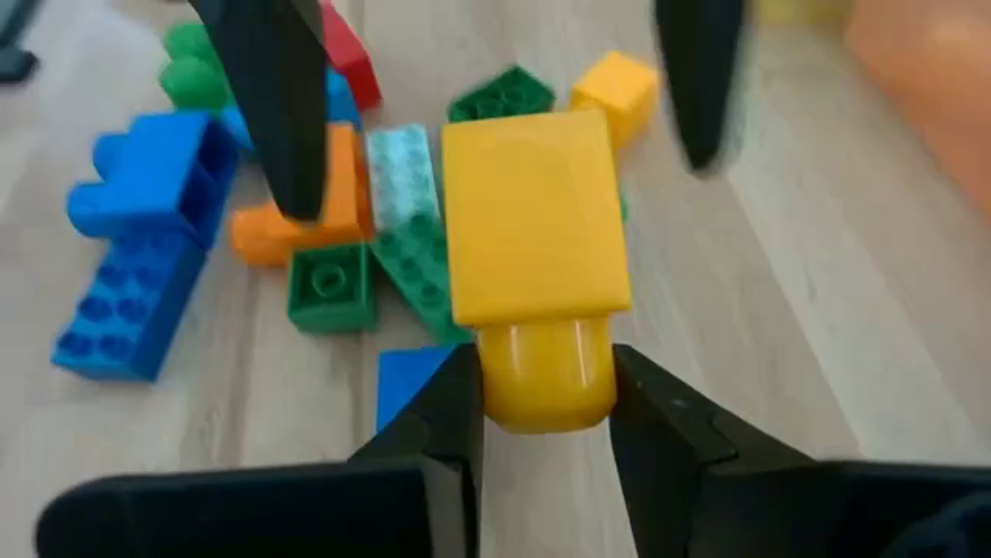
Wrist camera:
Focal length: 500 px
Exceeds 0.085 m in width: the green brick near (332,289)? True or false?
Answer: False
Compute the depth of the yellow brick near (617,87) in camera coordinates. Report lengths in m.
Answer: 0.246 m
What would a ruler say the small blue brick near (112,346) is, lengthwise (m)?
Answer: 0.065 m
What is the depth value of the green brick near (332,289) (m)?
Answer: 0.214 m
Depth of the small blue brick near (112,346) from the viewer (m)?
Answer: 0.196 m
